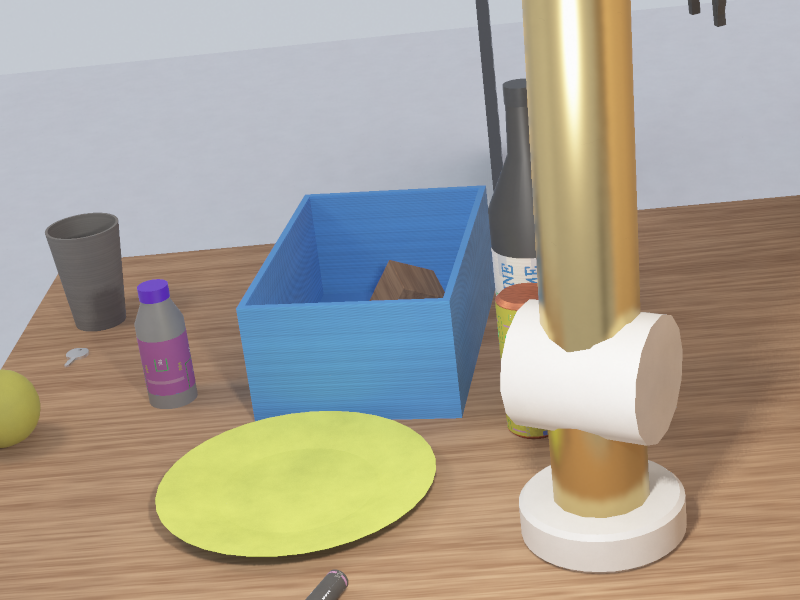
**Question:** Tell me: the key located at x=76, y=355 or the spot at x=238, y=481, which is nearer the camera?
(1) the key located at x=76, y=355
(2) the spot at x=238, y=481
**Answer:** (2)

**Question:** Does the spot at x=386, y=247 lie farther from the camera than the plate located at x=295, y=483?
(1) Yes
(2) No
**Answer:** (1)

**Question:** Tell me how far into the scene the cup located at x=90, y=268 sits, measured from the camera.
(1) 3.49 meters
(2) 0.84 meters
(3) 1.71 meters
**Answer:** (3)

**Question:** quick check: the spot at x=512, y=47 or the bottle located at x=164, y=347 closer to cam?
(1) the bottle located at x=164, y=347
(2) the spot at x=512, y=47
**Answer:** (1)

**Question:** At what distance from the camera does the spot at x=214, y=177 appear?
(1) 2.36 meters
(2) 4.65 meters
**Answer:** (2)

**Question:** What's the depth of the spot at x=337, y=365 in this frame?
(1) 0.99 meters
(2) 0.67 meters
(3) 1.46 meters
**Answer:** (3)

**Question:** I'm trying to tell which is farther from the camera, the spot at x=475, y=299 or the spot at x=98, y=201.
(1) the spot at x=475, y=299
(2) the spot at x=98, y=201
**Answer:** (2)

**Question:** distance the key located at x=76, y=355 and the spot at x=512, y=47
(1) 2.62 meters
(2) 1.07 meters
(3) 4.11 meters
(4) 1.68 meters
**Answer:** (3)

